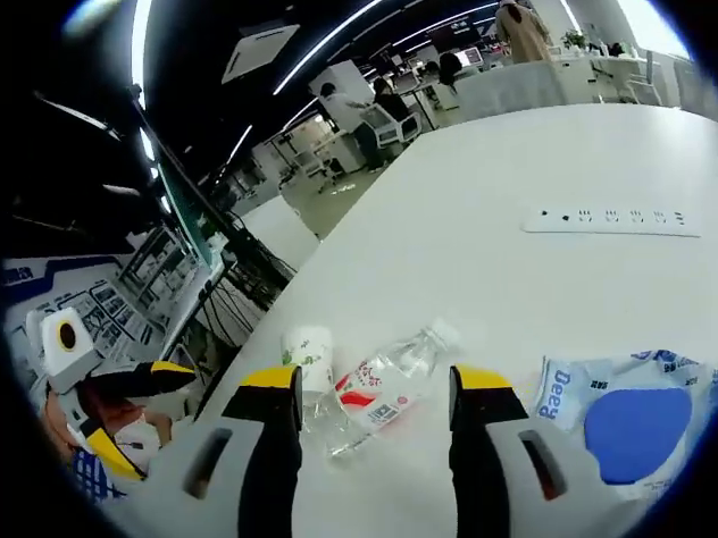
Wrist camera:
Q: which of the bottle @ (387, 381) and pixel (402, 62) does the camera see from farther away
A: Pixel (402, 62).
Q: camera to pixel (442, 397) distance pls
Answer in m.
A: 0.19m.
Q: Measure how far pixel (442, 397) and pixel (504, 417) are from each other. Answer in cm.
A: 14cm.
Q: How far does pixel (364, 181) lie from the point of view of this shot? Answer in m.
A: 3.49m.
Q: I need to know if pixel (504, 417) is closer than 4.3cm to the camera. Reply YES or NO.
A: NO.
